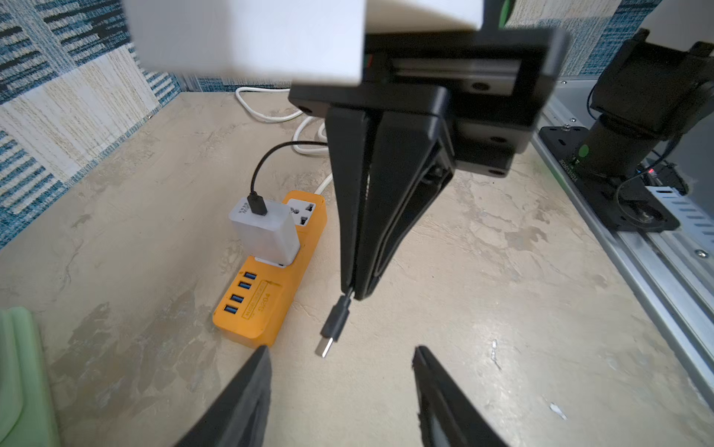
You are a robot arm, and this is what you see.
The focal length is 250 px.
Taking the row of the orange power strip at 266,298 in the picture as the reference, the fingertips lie below it.
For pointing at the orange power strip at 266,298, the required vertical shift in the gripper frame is down.
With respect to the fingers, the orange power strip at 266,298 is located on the left.
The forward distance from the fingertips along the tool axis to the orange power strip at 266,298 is 10.0 cm.
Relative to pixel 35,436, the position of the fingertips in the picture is higher.
